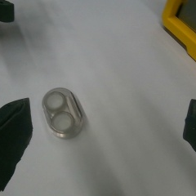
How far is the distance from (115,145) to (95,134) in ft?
0.09

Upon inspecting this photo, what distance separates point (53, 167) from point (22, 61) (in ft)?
0.55

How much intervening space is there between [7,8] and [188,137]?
7.92 inches

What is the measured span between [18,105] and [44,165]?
136mm

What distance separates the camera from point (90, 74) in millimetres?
259

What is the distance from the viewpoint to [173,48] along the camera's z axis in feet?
0.95

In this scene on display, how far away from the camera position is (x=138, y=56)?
0.28 m

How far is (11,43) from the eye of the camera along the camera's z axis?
11.38 inches

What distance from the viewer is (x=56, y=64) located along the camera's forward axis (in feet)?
0.88

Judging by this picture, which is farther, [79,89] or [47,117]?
[79,89]

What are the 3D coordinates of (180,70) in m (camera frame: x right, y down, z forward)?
(0.122, -0.040, 0.266)

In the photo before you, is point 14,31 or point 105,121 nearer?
point 105,121

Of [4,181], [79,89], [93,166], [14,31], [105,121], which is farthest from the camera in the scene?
[14,31]

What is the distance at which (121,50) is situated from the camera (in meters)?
0.28

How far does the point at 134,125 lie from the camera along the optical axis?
0.22m

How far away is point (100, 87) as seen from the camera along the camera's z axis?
0.25m

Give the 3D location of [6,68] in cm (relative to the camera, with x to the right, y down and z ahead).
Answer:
(-13.9, -4.4, 26.1)
